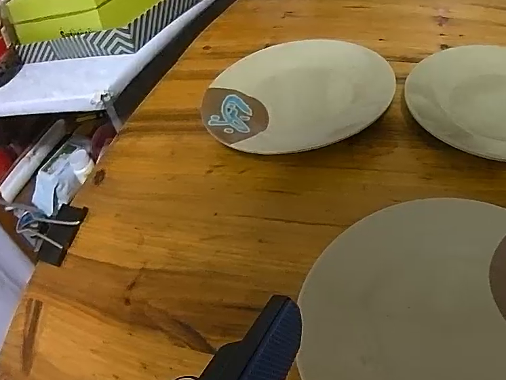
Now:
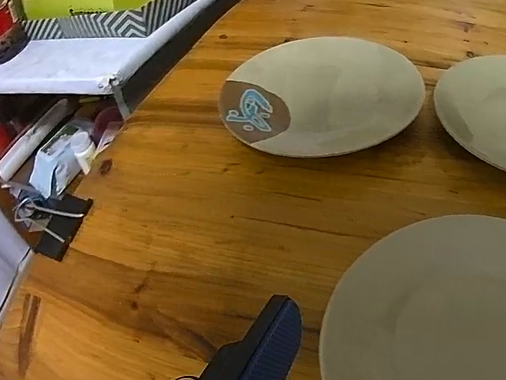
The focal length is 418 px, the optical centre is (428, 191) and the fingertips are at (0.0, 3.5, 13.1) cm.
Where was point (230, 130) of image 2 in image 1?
[212, 133]
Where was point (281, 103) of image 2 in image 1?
[260, 105]
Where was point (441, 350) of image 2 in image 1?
[413, 328]
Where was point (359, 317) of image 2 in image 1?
[335, 301]
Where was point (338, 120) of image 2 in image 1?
[313, 117]
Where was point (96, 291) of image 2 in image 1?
[93, 291]
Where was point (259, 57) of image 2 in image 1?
[238, 64]
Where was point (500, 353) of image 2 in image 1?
[472, 329]
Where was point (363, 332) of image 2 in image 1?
[337, 313]
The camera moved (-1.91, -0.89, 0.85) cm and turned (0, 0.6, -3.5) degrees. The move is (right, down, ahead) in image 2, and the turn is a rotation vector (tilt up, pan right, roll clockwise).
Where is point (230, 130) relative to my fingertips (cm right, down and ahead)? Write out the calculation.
Match in image 1: (212, 133)
Lens distortion: too large to triangulate
Depth ≈ 24.6 cm
Right of the camera ≈ -12.8 cm
Down from the camera ≈ -4.0 cm
From the fingertips = (right, down, depth) - fingertips = (-12.8, -4.0, 24.6) - (0.0, 3.5, 13.1) = (-12.8, -7.5, 11.5) cm
If I closed now, would that point be between the fingertips? no
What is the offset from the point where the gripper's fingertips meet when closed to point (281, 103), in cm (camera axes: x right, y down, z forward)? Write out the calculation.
Match in image 1: (260, 105)
Lens distortion: too large to triangulate
Depth ≈ 28.6 cm
Right of the camera ≈ -10.7 cm
Down from the camera ≈ -6.4 cm
From the fingertips = (right, down, depth) - fingertips = (-10.7, -6.4, 28.6) - (0.0, 3.5, 13.1) = (-10.7, -9.9, 15.5) cm
If I closed now, would that point be between the fingertips? no
